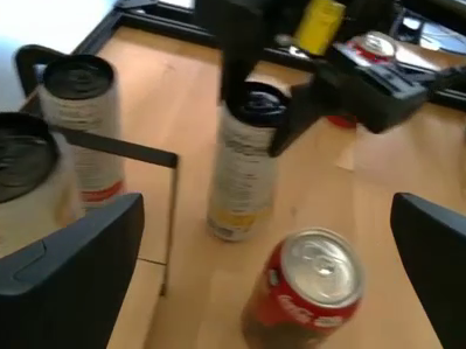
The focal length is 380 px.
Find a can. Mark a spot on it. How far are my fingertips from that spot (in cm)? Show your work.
Where the fingertips would meet: pixel (263, 209), depth ≈ 11.0 cm
Can: pixel (304, 300), depth ≈ 22.7 cm
Ahead = object depth - fingertip depth = 22.7 - 11.0 = 11.7 cm
Right of the fingertips ≈ 3.5 cm
Down from the fingertips ≈ 7.6 cm
Straight-line distance = sqrt(ahead^2 + right^2 + down^2) = sqrt(11.7^2 + 3.5^2 + 7.6^2) = 14.4 cm
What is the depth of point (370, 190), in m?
0.454
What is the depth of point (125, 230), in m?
0.091
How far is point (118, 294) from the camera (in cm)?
8.9
